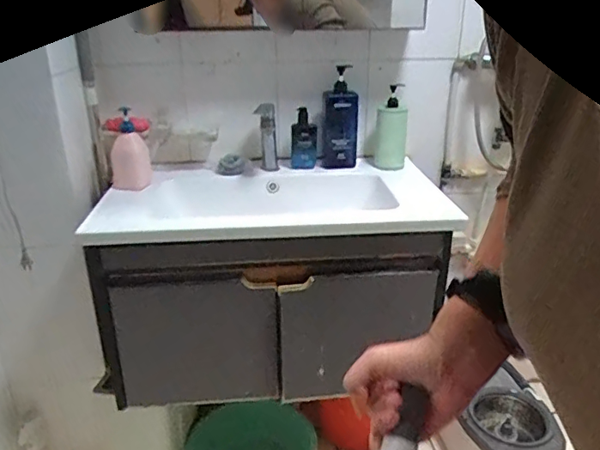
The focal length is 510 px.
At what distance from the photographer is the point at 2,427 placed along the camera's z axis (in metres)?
1.345

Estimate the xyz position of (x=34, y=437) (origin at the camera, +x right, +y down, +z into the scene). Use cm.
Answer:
(-73.1, 58.6, 141.8)

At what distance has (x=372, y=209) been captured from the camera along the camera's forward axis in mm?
1397

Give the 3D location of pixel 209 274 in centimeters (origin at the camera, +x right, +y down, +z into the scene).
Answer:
(-20.3, 11.0, 114.6)

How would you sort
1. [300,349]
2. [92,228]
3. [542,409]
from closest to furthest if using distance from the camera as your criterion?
[92,228]
[300,349]
[542,409]

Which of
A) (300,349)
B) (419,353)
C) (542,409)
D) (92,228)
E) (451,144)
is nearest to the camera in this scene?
(419,353)

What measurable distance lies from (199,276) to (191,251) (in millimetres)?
82

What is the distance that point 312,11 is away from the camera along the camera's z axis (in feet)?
7.539

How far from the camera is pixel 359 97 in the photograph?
4.696 feet

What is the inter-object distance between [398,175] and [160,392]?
845 mm

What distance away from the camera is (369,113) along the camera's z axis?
1451 millimetres

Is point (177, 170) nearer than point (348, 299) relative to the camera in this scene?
No

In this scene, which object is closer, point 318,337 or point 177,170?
point 318,337

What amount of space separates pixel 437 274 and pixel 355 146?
1.517 ft

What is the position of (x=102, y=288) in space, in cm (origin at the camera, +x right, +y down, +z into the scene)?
(-40.4, 12.9, 105.4)

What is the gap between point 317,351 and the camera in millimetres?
1180

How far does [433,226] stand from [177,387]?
28.21 inches

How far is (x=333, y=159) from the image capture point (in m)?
1.457

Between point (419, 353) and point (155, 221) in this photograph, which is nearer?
point (419, 353)

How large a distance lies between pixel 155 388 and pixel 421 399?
896 mm

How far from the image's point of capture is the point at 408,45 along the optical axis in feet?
4.748

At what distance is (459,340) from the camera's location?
18.33 inches

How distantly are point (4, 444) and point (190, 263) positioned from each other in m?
0.770
